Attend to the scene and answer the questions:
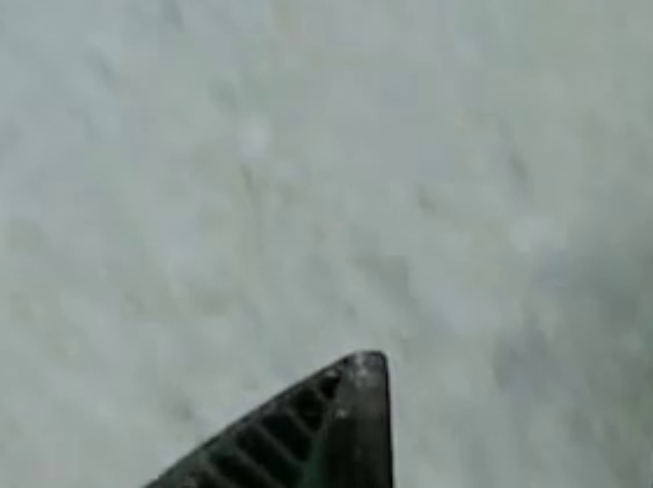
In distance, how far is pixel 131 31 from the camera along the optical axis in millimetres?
346

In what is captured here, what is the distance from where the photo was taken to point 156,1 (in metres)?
0.350

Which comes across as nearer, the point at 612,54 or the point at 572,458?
the point at 572,458

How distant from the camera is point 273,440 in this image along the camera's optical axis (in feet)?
0.385

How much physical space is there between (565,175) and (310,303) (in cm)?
9.1

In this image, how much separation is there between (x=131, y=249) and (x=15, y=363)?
0.045 m

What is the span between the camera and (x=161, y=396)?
30.8 centimetres

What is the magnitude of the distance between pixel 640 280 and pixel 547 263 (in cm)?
2.9

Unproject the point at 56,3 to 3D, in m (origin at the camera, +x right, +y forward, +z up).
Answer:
(-0.086, 0.349, 0.078)

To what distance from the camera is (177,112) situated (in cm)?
33.6

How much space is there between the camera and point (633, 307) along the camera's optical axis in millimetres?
316

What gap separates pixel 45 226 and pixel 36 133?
31mm

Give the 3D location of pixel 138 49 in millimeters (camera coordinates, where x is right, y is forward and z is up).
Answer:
(-60, 344, 62)

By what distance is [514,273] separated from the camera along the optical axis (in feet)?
1.048

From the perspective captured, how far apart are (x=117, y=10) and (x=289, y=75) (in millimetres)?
60

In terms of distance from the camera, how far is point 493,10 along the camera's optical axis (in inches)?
13.75

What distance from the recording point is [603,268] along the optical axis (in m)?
0.320

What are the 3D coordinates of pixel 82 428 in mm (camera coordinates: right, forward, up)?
(-67, 305, -51)

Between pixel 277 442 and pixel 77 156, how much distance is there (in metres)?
0.230
